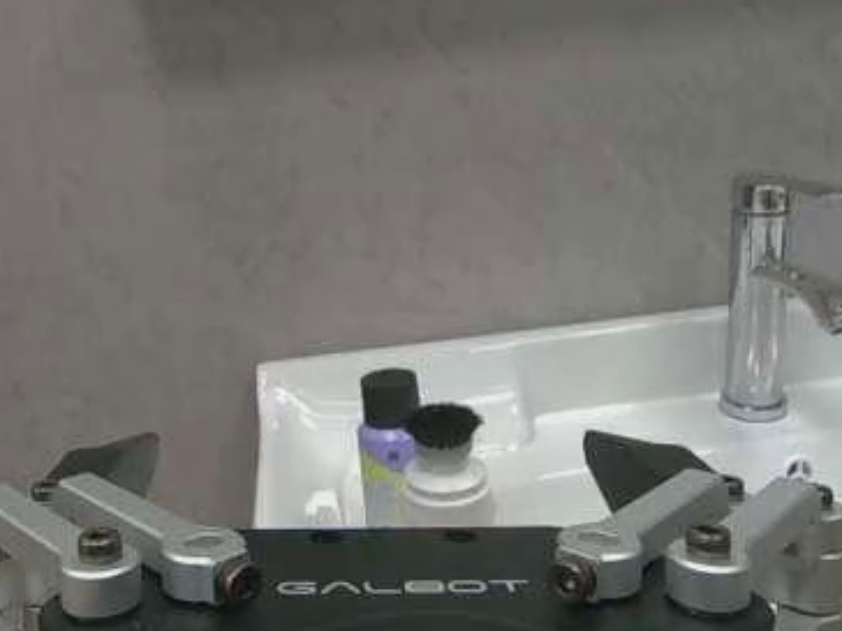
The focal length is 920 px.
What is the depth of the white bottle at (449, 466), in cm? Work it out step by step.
True size ≈ 3.4 cm
Edges: (408, 466), (484, 466)
Size in pixels = 484 − 408 = 76 px
Depth = focal length × true size / size in pixels = 920 × 3.4 / 76 = 41.2 cm
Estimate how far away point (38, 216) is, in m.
0.728
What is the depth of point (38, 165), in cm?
72.1
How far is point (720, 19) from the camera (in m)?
0.736
